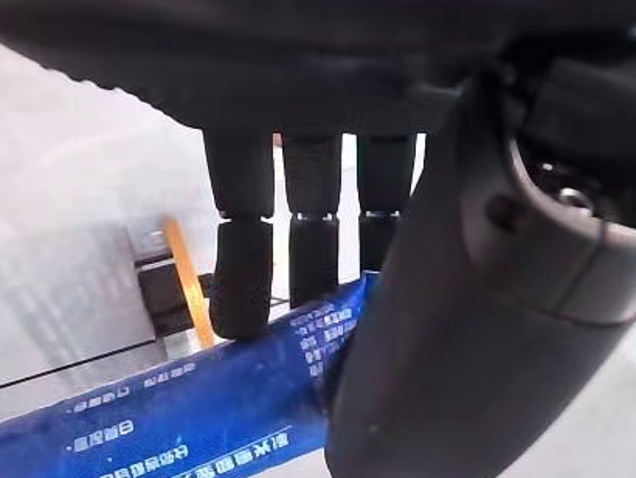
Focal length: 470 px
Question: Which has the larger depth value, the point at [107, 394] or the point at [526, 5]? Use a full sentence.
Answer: Between the point at [526, 5] and the point at [107, 394], the one that lies farther from the camera is the point at [107, 394].

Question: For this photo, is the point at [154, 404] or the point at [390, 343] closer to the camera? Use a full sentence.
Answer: Looking at the point at [154, 404] and the point at [390, 343], the camera sits closer to the point at [390, 343].

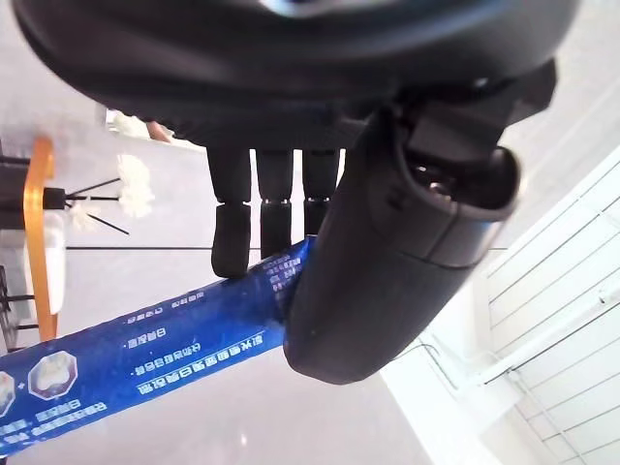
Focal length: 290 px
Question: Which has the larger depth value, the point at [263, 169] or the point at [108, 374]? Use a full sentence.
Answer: Between the point at [108, 374] and the point at [263, 169], the one that lies farther from the camera is the point at [263, 169].

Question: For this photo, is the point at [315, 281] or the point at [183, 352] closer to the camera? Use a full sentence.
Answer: Looking at the point at [315, 281] and the point at [183, 352], the camera sits closer to the point at [315, 281].

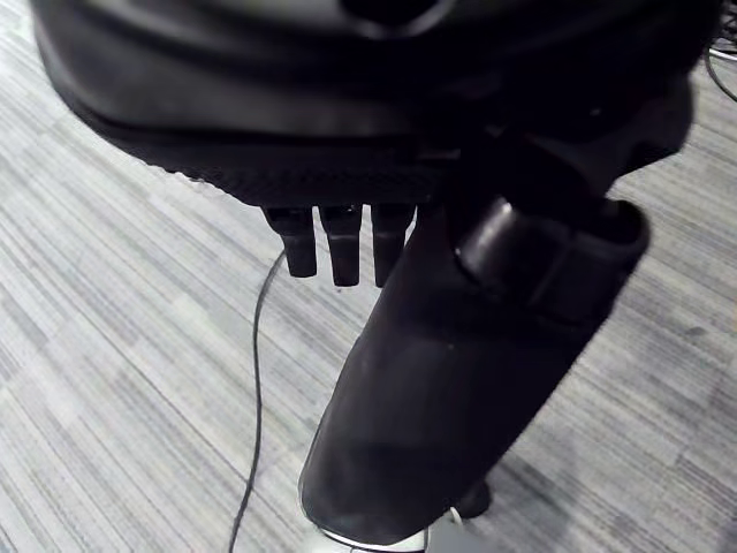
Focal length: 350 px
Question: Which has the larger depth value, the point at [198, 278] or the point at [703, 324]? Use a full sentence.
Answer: Between the point at [703, 324] and the point at [198, 278], the one that lies farther from the camera is the point at [198, 278].

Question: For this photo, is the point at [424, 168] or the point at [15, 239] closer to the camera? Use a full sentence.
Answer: Looking at the point at [424, 168] and the point at [15, 239], the camera sits closer to the point at [424, 168].

